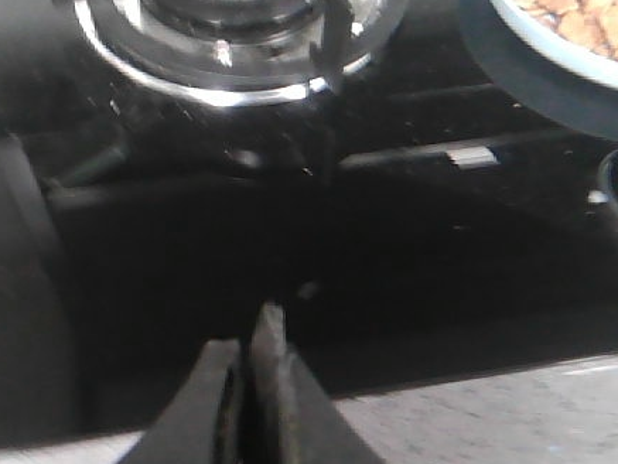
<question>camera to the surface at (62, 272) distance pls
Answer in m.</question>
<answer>0.285 metres</answer>
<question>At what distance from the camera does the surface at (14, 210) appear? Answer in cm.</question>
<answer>30.2 centimetres</answer>
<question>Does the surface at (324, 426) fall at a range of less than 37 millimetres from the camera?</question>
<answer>no</answer>
